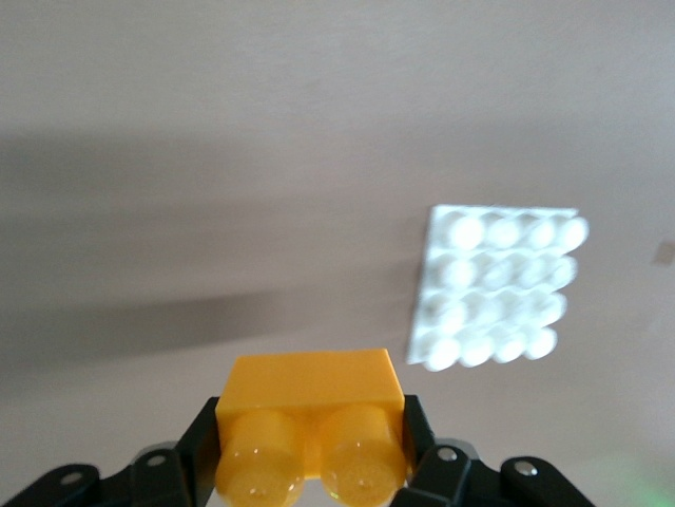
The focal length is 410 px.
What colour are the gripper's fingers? Black, with silver screws.
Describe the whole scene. A black gripper at the bottom of the view holds a yellow-orange toy brick with rounded studs. Beyond it, a pale, brightly lit studded block sits on a plain greyish surface. Soft shadows stretch across the left side, and there is a small brownish patch near the right edge.
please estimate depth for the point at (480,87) Its depth is about 27.2 cm.
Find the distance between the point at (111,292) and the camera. Maybe 24.3 cm.
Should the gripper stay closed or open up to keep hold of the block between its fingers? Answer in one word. Closed
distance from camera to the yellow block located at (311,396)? Looks like 13.8 cm.
